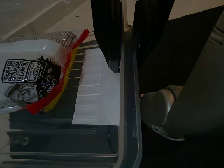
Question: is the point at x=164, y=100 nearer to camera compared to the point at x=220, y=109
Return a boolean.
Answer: false

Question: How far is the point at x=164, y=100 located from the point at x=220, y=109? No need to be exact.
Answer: 11 cm

